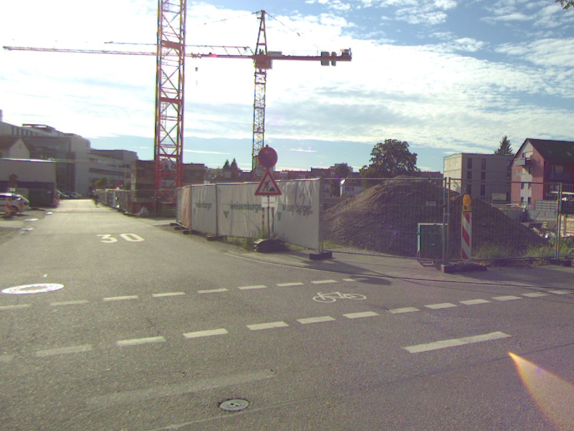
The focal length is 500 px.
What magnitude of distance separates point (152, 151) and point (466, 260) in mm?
37963

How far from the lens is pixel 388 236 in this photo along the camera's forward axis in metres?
17.0

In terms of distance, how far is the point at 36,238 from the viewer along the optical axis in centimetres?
1898

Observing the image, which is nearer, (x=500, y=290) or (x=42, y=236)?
(x=500, y=290)

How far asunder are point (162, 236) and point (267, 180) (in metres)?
5.92

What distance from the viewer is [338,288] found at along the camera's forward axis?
8648 millimetres

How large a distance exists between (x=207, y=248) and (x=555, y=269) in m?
9.31

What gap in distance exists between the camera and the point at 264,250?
14321mm

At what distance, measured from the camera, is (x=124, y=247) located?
615 inches

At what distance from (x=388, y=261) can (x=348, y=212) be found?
23.5 feet

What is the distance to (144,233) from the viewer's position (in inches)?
819

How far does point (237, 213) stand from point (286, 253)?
463 centimetres

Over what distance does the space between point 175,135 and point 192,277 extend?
37607 millimetres

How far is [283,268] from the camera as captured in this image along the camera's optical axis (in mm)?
10963

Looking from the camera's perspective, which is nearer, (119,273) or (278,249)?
(119,273)

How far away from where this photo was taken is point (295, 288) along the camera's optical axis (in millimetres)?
8856

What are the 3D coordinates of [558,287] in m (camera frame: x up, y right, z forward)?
(-1.28, 4.97, 8.55)

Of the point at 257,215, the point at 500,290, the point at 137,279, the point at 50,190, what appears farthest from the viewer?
the point at 50,190

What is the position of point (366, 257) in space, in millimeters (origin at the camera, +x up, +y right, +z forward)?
(-1013, 2002, 12405)

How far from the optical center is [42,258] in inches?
523

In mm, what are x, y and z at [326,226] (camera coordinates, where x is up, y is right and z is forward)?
(-396, 1517, 18801)

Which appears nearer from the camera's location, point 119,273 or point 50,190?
point 119,273

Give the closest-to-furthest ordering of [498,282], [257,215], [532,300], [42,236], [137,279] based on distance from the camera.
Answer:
[532,300], [498,282], [137,279], [257,215], [42,236]
